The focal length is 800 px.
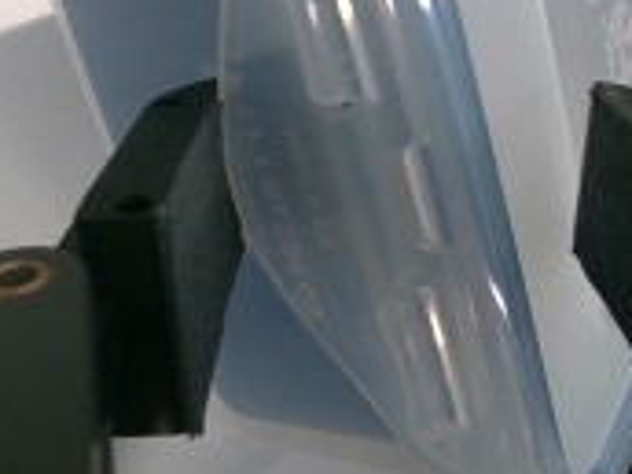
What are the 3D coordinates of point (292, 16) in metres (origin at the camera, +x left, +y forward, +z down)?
(0.003, 0.094, -0.026)

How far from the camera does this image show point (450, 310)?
101 mm

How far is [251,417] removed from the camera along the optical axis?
0.482 feet

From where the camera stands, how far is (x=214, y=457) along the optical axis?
147 millimetres

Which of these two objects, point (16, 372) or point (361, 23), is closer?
point (16, 372)

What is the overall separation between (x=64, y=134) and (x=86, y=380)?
96 mm

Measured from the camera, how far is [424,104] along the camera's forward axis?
93 mm

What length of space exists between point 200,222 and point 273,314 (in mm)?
49

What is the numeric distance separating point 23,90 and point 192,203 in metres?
0.076

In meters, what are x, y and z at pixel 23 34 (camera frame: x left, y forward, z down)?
(0.056, 0.153, -0.039)

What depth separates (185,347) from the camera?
83mm

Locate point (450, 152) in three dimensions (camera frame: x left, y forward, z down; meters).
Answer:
(-0.016, 0.095, -0.010)

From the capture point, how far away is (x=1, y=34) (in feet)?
0.492

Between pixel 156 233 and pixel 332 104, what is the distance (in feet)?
0.096

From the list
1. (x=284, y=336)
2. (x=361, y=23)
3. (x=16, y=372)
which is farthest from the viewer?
(x=284, y=336)

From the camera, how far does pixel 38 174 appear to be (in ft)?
0.474

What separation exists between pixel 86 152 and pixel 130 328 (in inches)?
3.09

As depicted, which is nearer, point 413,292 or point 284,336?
point 413,292

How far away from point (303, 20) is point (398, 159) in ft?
0.066

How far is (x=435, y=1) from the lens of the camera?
90mm

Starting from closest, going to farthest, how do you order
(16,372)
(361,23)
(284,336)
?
(16,372), (361,23), (284,336)

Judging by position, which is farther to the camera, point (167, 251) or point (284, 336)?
point (284, 336)

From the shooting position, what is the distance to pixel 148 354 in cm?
8.3
